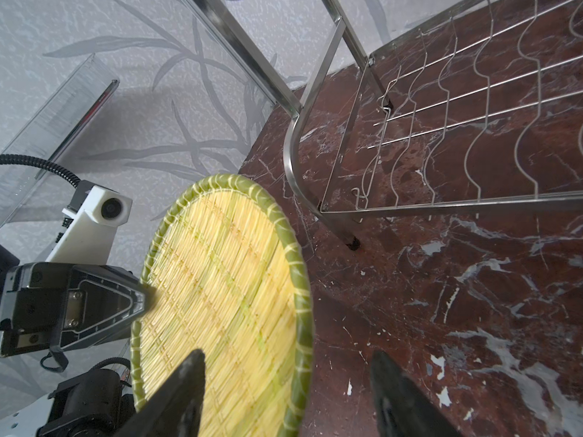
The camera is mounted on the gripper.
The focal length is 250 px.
Depth of point [519, 112] from the viewer?
10.7 inches
How much larger is the depth of point [367, 41] than that of point [77, 126]?
3.4 inches
What distance separates point [519, 112] from point [367, 41]?
15.0 inches
